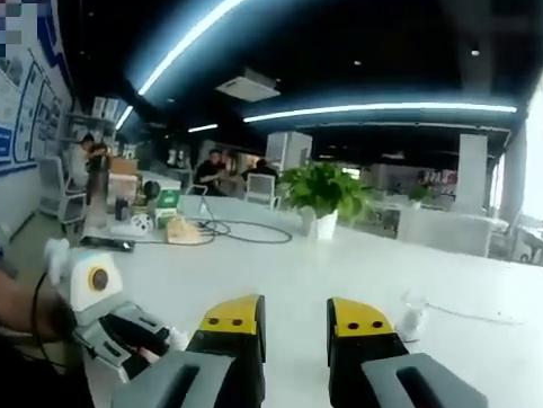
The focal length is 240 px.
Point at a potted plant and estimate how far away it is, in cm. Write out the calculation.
Position in the image: (322, 194)
Edges: (297, 168), (343, 219)
Span in the image = sqrt((343 - 297)^2 + (219 - 168)^2) = 69 px
Actual span: about 27.7 cm
Distance = focal length * actual span / span in the image = 240 * 27.7 / 69 = 96.3 cm
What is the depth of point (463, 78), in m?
2.479
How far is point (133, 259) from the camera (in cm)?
43.3
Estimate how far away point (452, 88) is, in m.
2.792
